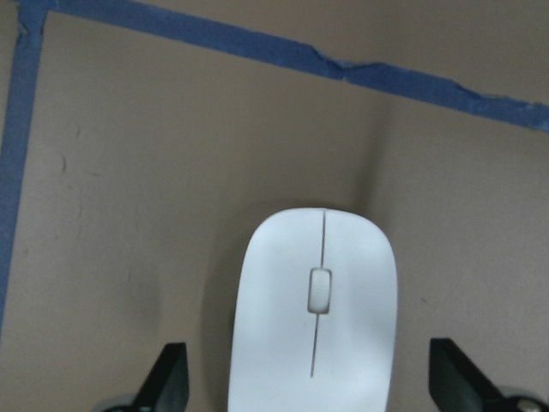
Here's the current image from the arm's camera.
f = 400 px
What distance is pixel <212, 286> from the camera at? In mm, please. A rough figure will do.
Answer:
162
Say the depth of pixel <454, 115>. In mm, please. A rough figure will do.
Answer:
150
300 mm — is pixel <181, 123> closer than that to the camera?
Answer:
Yep
